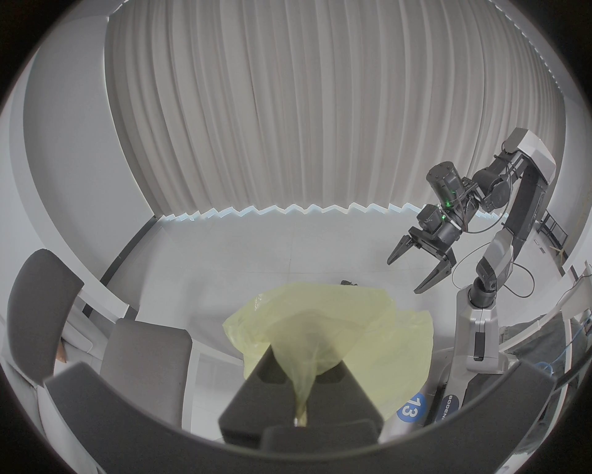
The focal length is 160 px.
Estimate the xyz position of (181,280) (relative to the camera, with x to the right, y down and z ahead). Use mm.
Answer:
(-820, 301, 972)

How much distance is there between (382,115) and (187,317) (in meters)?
1.812

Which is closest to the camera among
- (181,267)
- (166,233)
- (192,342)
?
(192,342)

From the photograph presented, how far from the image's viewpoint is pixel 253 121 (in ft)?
3.293

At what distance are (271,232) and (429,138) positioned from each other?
1485 mm

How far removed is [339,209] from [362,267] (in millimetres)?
671

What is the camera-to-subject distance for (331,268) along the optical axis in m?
0.979

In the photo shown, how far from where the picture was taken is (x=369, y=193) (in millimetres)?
1300

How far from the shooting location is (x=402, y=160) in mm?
1070

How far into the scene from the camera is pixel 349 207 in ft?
4.797

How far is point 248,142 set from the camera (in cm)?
109.1

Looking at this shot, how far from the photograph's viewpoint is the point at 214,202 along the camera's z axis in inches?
57.47

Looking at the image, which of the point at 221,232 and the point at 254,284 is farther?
the point at 221,232

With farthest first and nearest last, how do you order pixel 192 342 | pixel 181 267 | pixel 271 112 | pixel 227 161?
1. pixel 227 161
2. pixel 181 267
3. pixel 271 112
4. pixel 192 342

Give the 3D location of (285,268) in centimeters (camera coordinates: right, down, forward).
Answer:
(-7.0, 19.6, 100.7)

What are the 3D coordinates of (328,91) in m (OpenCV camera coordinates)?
(0.210, -0.968, 0.821)

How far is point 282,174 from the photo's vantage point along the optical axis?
1272mm

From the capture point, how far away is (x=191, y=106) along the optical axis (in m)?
0.880

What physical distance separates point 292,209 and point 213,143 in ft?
3.003

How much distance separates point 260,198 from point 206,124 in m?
0.792

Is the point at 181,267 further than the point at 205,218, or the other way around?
the point at 205,218

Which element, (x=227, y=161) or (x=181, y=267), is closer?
(x=181, y=267)

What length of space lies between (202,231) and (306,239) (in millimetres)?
973
